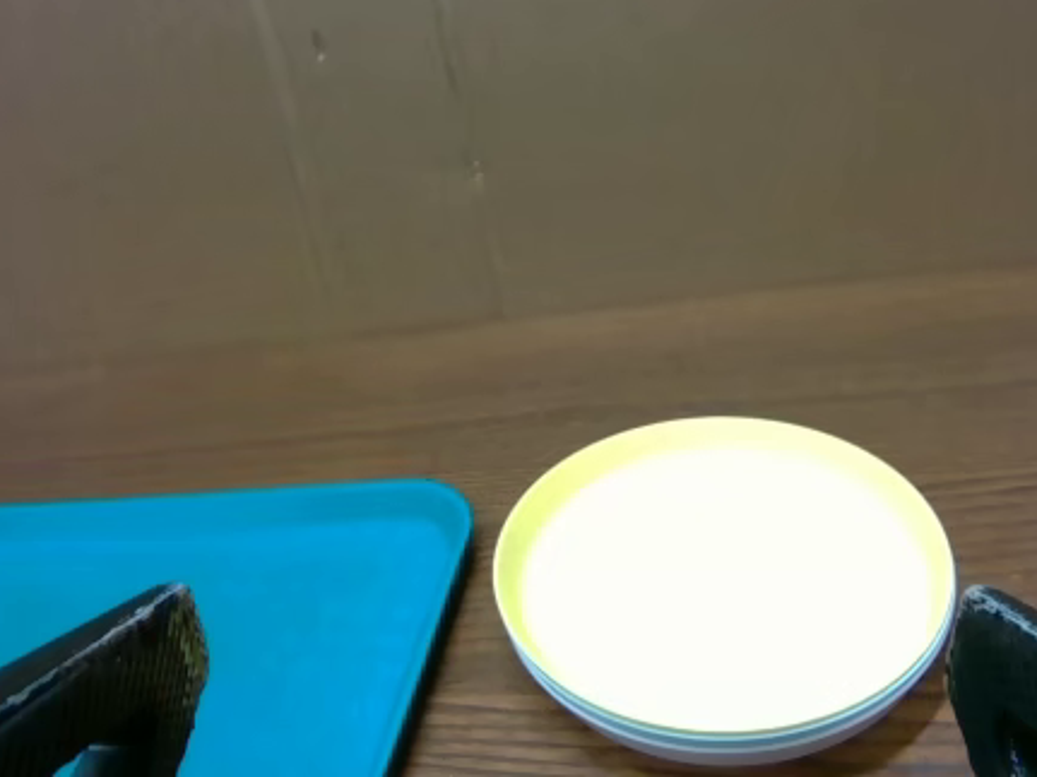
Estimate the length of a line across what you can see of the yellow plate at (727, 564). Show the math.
True size ≈ 18.0 cm
Opposite edges: (494, 574), (953, 574)
Size in the image = 953 - 494 = 459 px
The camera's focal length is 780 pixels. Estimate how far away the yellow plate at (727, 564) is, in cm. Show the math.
Distance from the camera = focal length * true size / size in the image = 780 * 18.0 / 459 = 30.6 cm
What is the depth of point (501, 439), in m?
0.48
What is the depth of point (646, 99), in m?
0.56
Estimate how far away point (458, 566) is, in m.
0.36
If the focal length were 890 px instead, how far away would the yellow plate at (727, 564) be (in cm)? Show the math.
Distance from the camera = focal length * true size / size in the image = 890 * 18.0 / 459 = 34.9 cm
